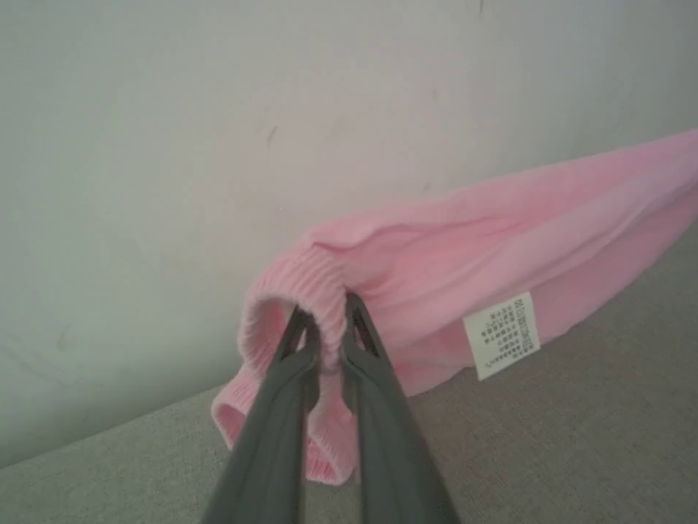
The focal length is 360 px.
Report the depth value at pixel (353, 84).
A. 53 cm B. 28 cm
B
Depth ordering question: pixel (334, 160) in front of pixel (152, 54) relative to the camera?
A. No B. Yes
A
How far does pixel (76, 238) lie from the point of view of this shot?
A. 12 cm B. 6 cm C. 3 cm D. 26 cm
D
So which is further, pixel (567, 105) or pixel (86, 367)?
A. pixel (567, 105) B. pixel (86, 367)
A
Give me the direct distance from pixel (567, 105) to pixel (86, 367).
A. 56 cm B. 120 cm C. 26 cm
A
